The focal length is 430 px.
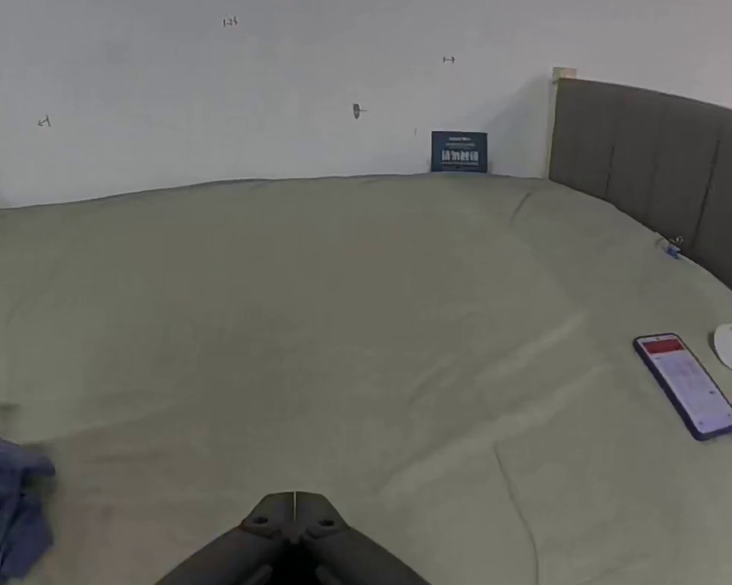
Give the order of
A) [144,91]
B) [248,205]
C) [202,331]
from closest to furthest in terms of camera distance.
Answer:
[202,331] < [248,205] < [144,91]

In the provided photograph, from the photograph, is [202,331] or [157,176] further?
[157,176]

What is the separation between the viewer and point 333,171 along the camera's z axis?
1.240m

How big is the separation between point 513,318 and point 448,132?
2.836 ft

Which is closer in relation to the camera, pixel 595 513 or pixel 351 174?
pixel 595 513

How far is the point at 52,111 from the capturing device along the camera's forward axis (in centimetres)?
101.4

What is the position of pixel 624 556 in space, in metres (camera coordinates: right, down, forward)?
(0.209, 0.196, 0.253)

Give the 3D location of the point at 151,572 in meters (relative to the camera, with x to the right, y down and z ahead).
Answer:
(-0.141, 0.195, 0.227)

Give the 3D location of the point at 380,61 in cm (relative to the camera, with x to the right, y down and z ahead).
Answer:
(6.0, -65.1, 110.4)

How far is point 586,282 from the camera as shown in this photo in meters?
0.602

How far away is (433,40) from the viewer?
42.76 inches

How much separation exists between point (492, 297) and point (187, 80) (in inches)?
40.39

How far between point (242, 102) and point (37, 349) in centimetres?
92.0

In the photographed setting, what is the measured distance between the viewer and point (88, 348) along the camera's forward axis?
442 mm

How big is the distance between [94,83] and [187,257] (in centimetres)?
82.4

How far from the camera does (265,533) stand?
8.1 cm

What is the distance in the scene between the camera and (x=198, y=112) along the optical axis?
110.1cm

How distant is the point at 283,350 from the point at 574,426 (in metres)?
0.313

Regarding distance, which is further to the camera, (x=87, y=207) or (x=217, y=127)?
(x=217, y=127)

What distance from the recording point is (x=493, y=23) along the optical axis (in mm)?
1072

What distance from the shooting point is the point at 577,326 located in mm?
509

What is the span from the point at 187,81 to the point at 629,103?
1.138 metres

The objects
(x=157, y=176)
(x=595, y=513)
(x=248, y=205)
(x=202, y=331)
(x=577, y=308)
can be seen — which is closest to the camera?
(x=595, y=513)
